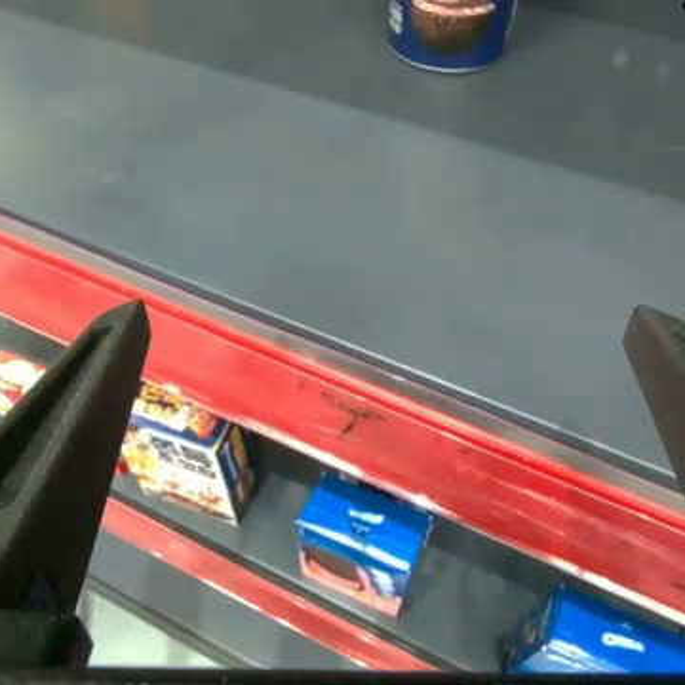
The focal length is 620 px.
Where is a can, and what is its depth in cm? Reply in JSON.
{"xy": [446, 31], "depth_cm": 34.5}
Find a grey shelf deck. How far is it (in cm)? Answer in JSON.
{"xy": [440, 219], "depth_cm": 29.6}
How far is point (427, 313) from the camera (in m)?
0.26
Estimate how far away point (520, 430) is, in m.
0.23
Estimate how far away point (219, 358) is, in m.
0.28
